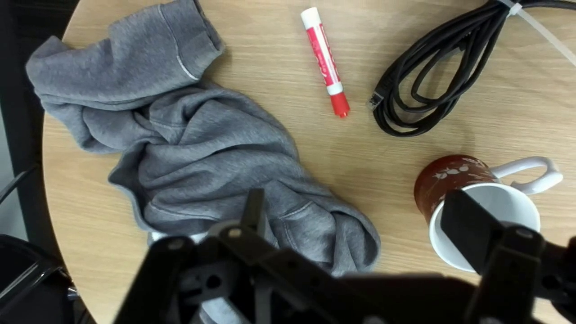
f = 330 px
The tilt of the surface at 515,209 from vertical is 14 degrees.
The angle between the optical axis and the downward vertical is 21 degrees.
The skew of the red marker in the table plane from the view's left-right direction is 69 degrees.
